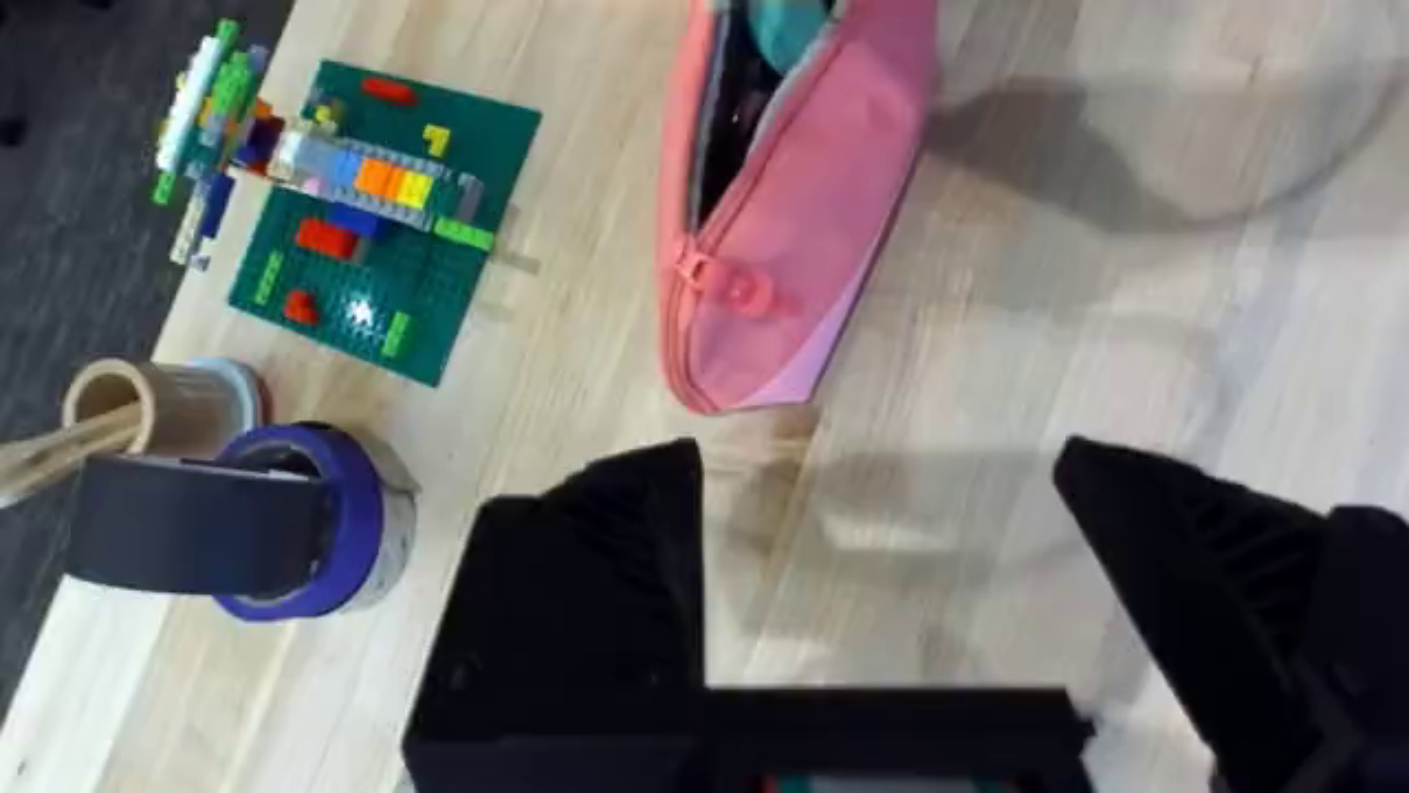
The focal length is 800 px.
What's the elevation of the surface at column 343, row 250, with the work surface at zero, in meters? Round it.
about 0.02 m
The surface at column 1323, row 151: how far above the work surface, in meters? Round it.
about 0.00 m
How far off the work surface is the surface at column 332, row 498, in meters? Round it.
about 0.05 m
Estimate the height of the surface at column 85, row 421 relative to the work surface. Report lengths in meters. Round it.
about 0.07 m
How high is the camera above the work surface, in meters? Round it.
about 0.37 m
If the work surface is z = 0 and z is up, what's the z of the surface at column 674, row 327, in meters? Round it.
about 0.08 m
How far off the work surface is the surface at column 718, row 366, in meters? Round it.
about 0.05 m
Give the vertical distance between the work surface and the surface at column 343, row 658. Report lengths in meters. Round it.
about 0.00 m
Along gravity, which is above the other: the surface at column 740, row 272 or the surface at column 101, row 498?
the surface at column 101, row 498
